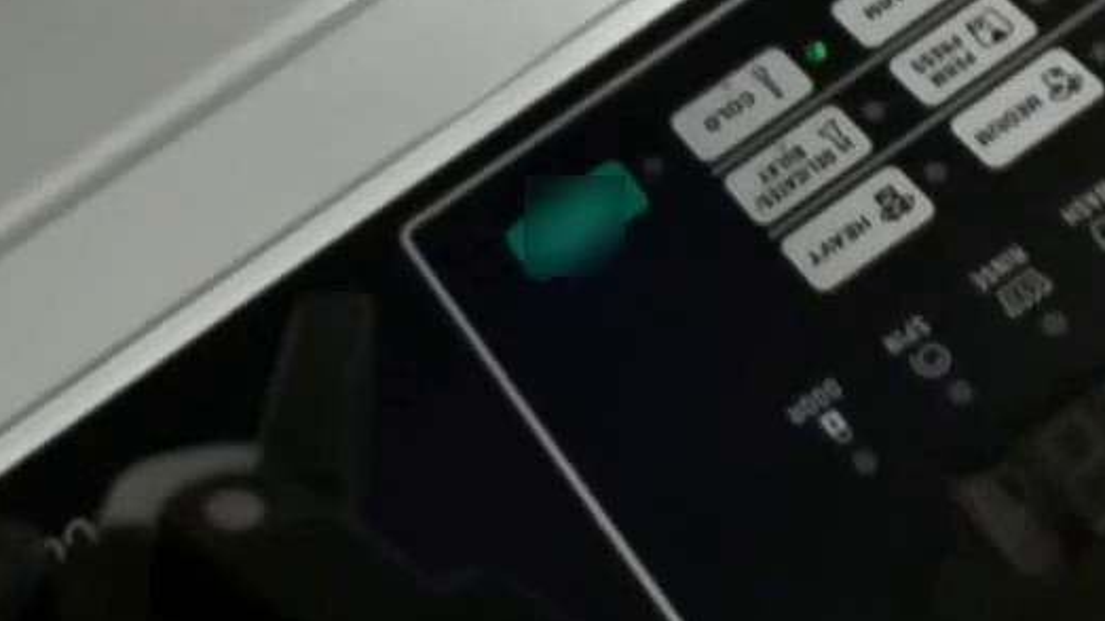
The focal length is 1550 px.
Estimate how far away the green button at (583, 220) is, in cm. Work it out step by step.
Real span: about 2.4 cm
Opposite edges: (506, 240), (647, 204)
Span in pixels = sqrt((647 - 506)^2 + (240 - 204)^2) = 146 px
Depth = focal length * real span / span in pixels = 1550 * 2.4 / 146 = 25.5 cm
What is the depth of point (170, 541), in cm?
11.2
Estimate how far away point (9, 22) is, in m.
0.33
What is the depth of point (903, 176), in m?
0.25
